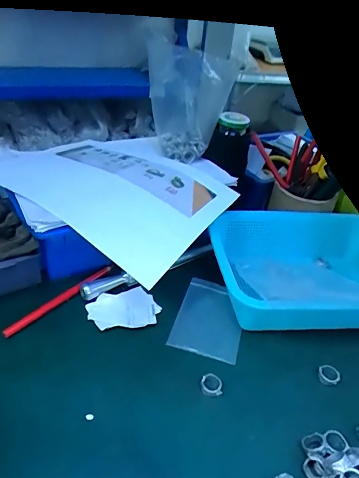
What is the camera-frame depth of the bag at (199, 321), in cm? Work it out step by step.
Edge pixels: (220, 285), (199, 355)
Physical size parallel to the image plane ≈ 8.9 cm
Size in the image = sqrt((220 - 199)^2 + (355 - 285)^2) = 73 px
Focal length ≈ 380 px
Depth = focal length * physical size / size in the image = 380 * 8.9 / 73 = 46.3 cm
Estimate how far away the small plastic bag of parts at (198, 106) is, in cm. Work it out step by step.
Edge pixels: (188, 48), (188, 163)
Physical size parallel to the image plane ≈ 16.8 cm
Size in the image = 163 - 48 = 115 px
Depth = focal length * physical size / size in the image = 380 * 16.8 / 115 = 55.5 cm
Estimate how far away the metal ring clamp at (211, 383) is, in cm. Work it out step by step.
Edge pixels: (211, 373), (211, 396)
Physical size parallel to the image plane ≈ 2.4 cm
Size in the image = 396 - 373 = 23 px
Depth = focal length * physical size / size in the image = 380 * 2.4 / 23 = 39.7 cm
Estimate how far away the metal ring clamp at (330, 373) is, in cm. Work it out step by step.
Edge pixels: (318, 375), (340, 375)
Physical size parallel to the image plane ≈ 2.4 cm
Size in the image = 340 - 318 = 22 px
Depth = focal length * physical size / size in the image = 380 * 2.4 / 22 = 41.5 cm
